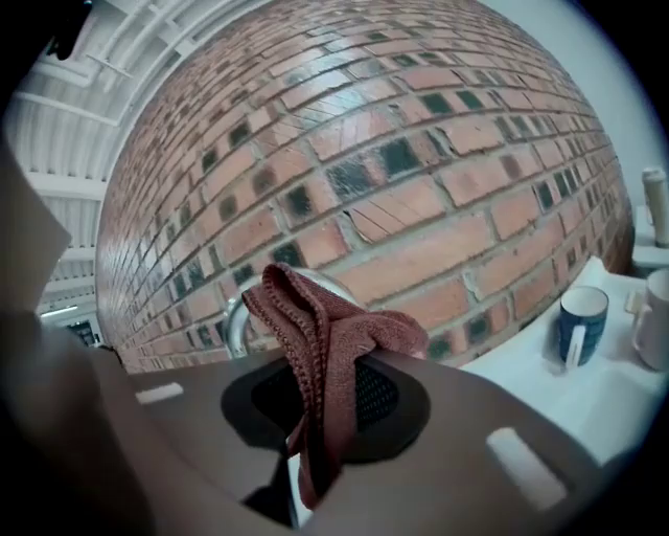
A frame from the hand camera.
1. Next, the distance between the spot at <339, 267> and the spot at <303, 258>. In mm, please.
~48 mm
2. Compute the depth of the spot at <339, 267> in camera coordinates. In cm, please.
~19.3 cm
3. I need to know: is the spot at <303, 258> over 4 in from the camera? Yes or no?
Yes
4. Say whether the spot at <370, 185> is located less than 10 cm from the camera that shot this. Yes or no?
No
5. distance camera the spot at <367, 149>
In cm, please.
~17.2 cm
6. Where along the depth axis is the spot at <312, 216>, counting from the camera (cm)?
~19.4 cm
